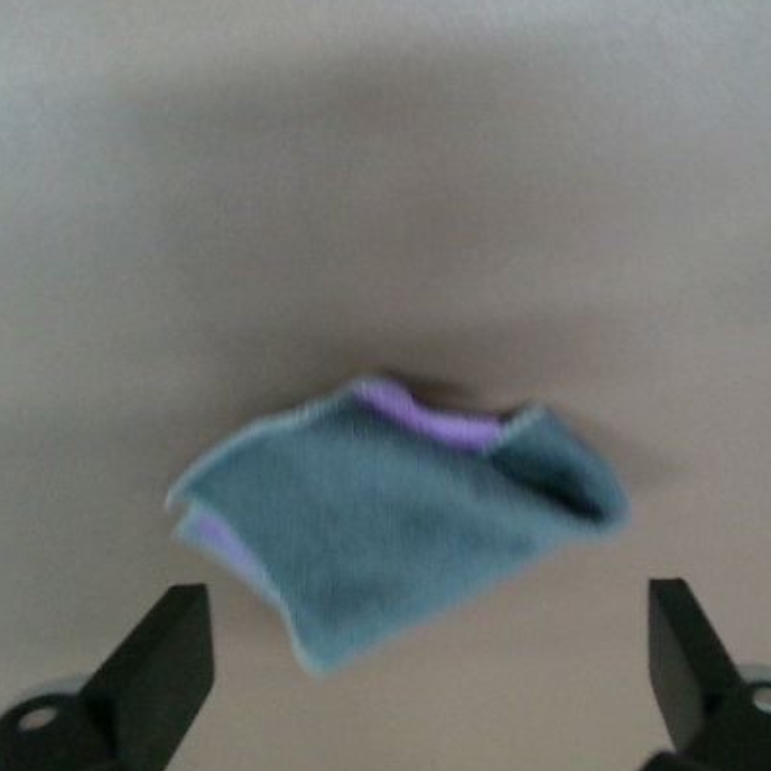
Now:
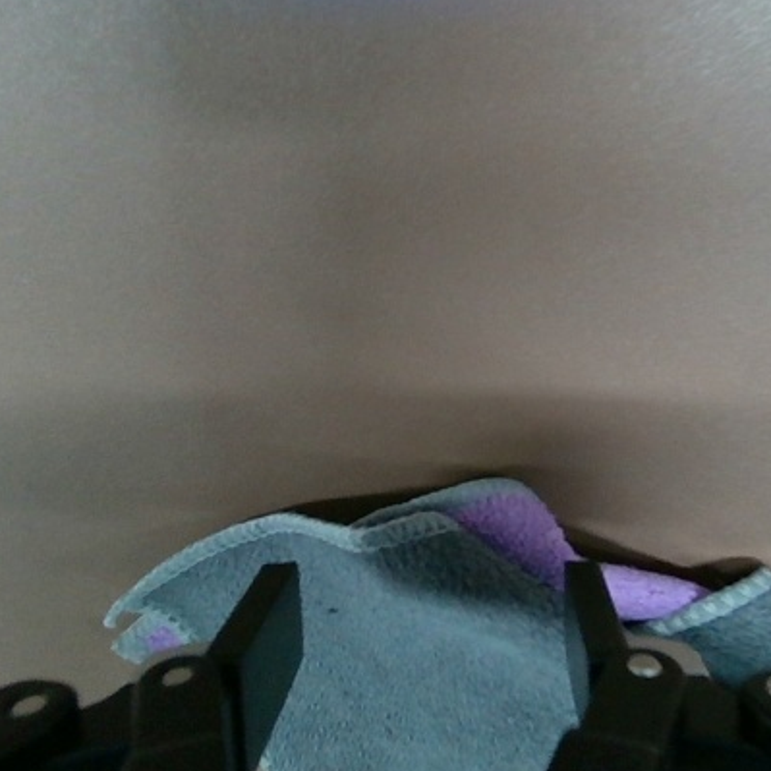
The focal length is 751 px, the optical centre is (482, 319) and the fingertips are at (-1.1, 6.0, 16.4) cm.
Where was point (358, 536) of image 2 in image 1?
[303, 418]
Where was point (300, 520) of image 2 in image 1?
[268, 421]
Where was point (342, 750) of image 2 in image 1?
[320, 573]
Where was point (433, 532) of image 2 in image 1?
[344, 408]
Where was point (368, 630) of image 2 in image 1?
[322, 482]
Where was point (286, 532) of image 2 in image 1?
[261, 432]
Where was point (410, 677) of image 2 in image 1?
[350, 513]
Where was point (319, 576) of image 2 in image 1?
[286, 455]
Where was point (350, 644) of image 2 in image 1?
[312, 500]
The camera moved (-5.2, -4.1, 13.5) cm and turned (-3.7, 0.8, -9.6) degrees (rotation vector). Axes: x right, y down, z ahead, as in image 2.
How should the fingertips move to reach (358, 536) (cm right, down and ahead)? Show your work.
Match in image 1: (303, 418)
Lens distortion: small
Without the rotation = (303, 418) rotated by (3.7, -0.8, 9.6) degrees = (283, 338)
Disparity in y = 338 − 536 = -198 px
Pixels from centre = 338 − 319 = 19 px
Depth = (focal length × move down − pixels from centre × move ahead) / disparity = (751 × (-4.1) − 19 × 13.5) / (-198) = (-3079.1 − 256.5) / (-198) = -3335.6 / (-198) = 16.8 cm
Right of the camera = (x − centre x) × depth / focal length = (358 − 482) × 16.8 / 751 = -2.8 cm
Down from the camera = (y − centre y) × depth / focal length = (536 − 319) × 16.8 / 751 = 4.9 cm
From the fingertips = (right, down, depth) − fingertips = (-2.8, 4.9, 16.8) − (-1.1, 6.0, 16.4) = (-1.7, -1.1, 0.4) cm
Would the fingertips close on that exact spot? maybe
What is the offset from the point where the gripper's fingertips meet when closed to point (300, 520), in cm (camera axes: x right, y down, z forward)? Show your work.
Match in image 1: (268, 421)
Lens distortion: small
Without the rotation = (268, 421) rotated by (3.7, -0.8, 9.6) degrees = (248, 335)
Disparity in y = 335 − 520 = -185 px
Pixels from centre = 335 − 319 = 16 px
Depth = (focal length × move down − pixels from centre × move ahead) / disparity = (751 × (-4.1) − 16 × 13.5) / (-185) = (-3079.1 − 216) / (-185) = -3295.1 / (-185) = 17.8 cm
Right of the camera = (x − centre x) × depth / focal length = (300 − 482) × 17.8 / 751 = -4.3 cm
Down from the camera = (y − centre y) × depth / focal length = (520 − 319) × 17.8 / 751 = 4.8 cm
From the fingertips = (right, down, depth) − fingertips = (-4.3, 4.8, 17.8) − (-1.1, 6.0, 16.4) = (-3.2, -1.2, 1.4) cm
Would the fingertips close on that exact spot? no
